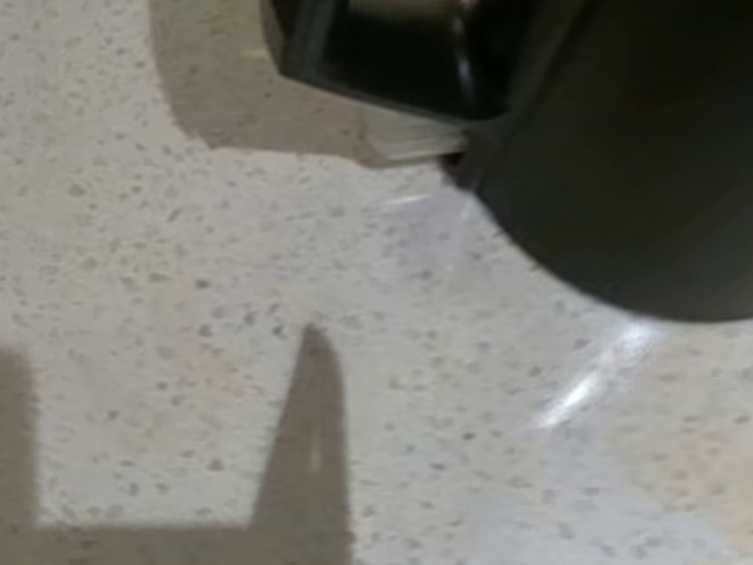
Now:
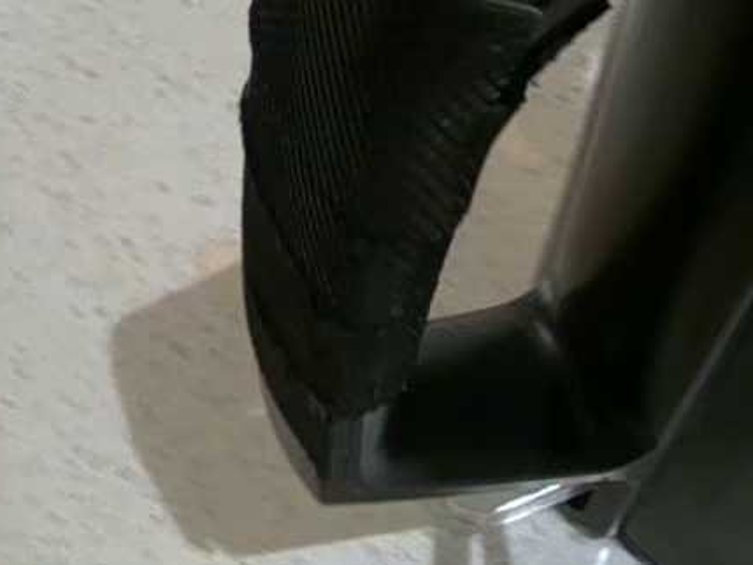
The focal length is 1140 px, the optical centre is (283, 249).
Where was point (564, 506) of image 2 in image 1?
[444, 158]
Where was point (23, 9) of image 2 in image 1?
out of view
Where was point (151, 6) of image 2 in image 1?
out of view
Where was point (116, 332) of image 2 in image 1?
out of view
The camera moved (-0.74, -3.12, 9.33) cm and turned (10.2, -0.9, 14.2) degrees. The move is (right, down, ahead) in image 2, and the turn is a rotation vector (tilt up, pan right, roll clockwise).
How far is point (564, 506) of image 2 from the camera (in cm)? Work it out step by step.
Match in image 1: (444, 158)
Lens distortion: small
Corrected for the turn = (444, 158) rotated by (-10.2, 0.9, -14.2) degrees = (460, 320)
Shift in y = 320 - 506 = -186 px
Pixels from centre = 320 - 249 = 71 px
Depth = (focal length * move down - pixels from centre * move ahead) / shift = (1140 * (-3.12) - 71 * 9.33) / (-186) = (-3556.8 - 662.43) / (-186) = -4219.23 / (-186) = 22.7 cm
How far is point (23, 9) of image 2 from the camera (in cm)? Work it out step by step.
Match in image 1: out of view, so can't triangulate
Estimated depth ≈ 31.4 cm
